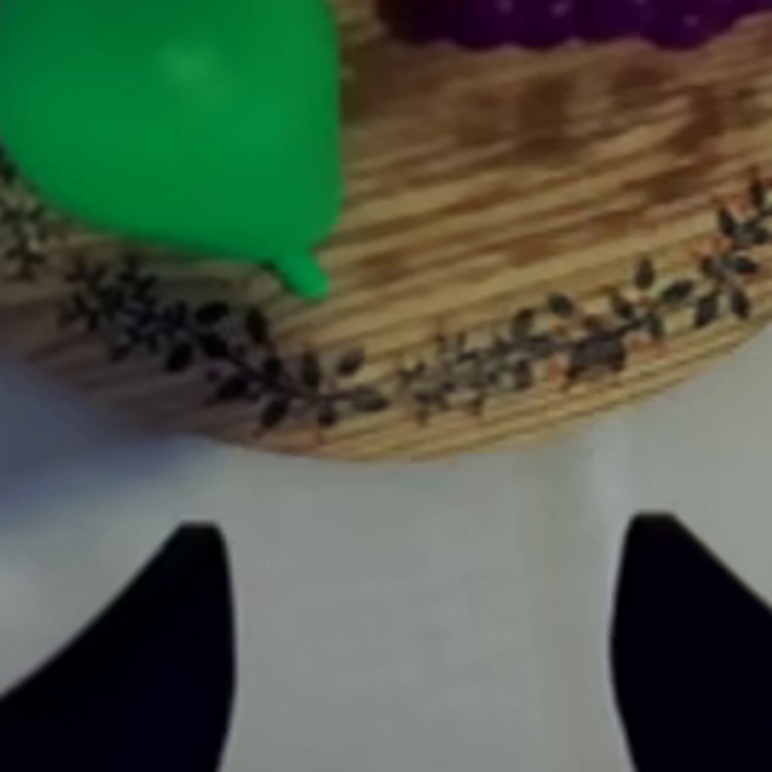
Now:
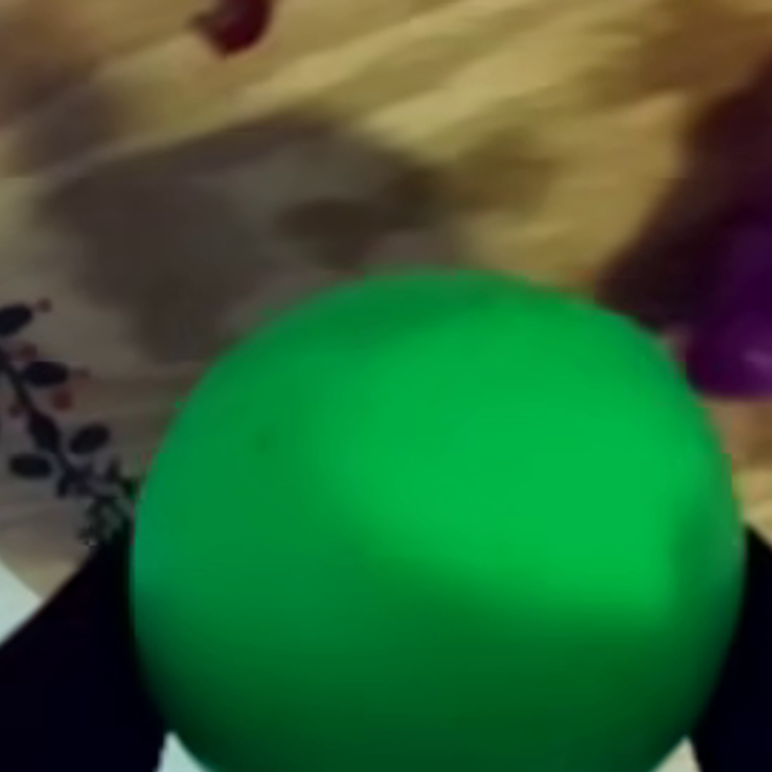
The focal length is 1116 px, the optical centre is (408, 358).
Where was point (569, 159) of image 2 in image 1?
out of view
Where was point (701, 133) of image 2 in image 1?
out of view
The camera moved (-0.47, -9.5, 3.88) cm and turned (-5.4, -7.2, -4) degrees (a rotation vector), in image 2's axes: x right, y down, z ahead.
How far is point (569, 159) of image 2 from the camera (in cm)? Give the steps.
In image 1: out of view, so can't triangulate
Estimated depth ≈ 19.6 cm
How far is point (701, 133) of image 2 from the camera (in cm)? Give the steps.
In image 1: out of view, so can't triangulate
Estimated depth ≈ 19.4 cm
